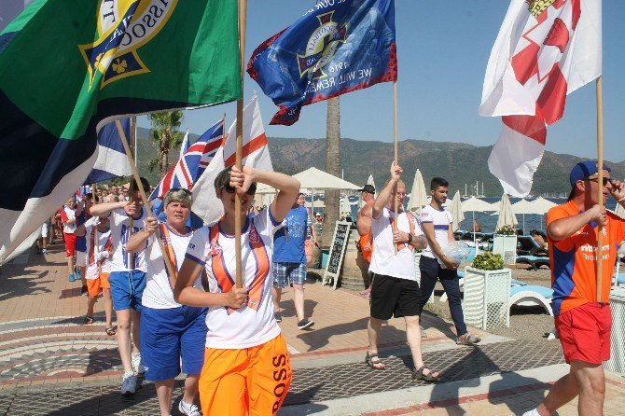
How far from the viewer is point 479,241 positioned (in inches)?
924

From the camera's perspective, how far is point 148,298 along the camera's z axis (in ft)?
15.5

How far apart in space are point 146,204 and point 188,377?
1536 mm

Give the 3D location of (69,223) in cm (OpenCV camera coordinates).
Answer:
(-583, 37, 1365)

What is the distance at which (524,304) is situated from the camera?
9758 millimetres

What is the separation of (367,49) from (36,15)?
3782 mm

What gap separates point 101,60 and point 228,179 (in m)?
1.00

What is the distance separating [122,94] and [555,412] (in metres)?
4.44

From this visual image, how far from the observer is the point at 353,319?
930 centimetres

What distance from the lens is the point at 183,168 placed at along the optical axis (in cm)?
613

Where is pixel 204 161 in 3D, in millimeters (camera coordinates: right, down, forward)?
(-1190, -510, 6277)

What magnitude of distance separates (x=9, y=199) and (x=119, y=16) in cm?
122

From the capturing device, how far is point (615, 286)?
34.6 feet

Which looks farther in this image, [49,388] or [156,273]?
[49,388]

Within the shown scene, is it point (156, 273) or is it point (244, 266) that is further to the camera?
point (156, 273)

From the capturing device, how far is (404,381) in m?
5.95

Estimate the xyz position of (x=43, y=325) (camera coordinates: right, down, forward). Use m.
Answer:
(-4.21, 1.85, 8.90)

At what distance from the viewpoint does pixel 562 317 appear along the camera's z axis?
4.21 metres

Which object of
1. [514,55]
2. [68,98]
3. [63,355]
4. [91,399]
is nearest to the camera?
[68,98]

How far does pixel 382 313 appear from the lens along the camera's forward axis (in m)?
6.28

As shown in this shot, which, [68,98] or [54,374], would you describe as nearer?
[68,98]

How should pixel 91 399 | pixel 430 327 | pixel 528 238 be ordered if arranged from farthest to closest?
pixel 528 238 → pixel 430 327 → pixel 91 399

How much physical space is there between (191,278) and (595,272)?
9.57 ft
